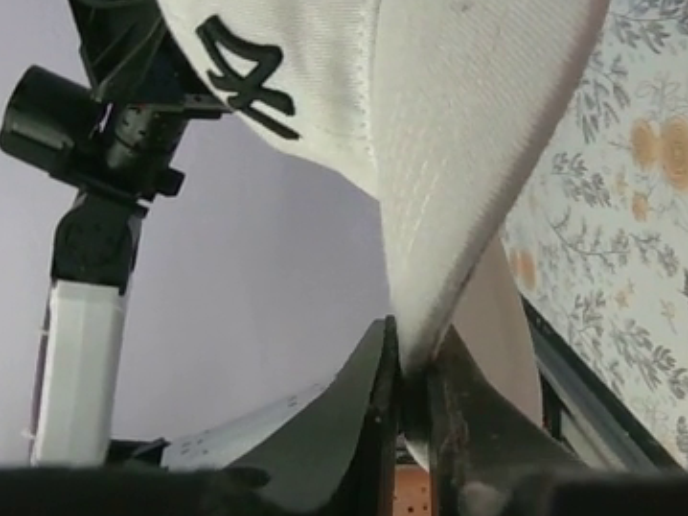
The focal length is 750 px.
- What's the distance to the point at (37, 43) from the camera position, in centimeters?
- 87.7 cm or so.
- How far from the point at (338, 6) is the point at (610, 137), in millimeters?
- It comes to 361 mm.
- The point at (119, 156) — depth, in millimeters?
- 585 mm.
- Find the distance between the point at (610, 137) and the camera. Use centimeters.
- 46.8 cm, roughly.
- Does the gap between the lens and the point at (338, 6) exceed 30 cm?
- No
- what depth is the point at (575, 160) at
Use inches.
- I'd say 20.8 in.
